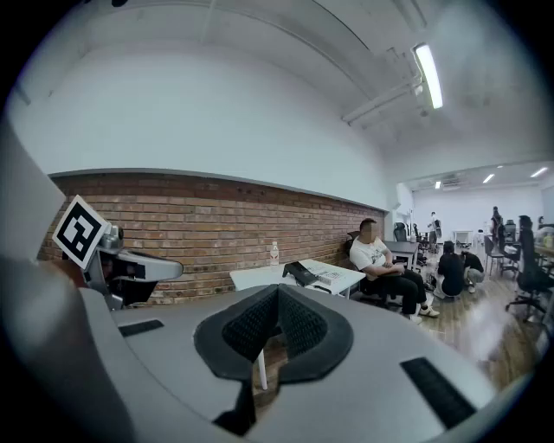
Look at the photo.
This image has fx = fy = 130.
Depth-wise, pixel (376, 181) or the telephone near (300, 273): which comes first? the telephone near (300, 273)
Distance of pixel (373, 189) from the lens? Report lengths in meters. 2.013 m
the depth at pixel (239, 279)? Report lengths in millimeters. 811 mm
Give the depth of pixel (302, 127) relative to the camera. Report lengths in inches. 47.3 in
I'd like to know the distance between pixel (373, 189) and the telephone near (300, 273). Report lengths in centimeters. 218.4 cm
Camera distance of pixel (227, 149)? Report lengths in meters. 0.828 m
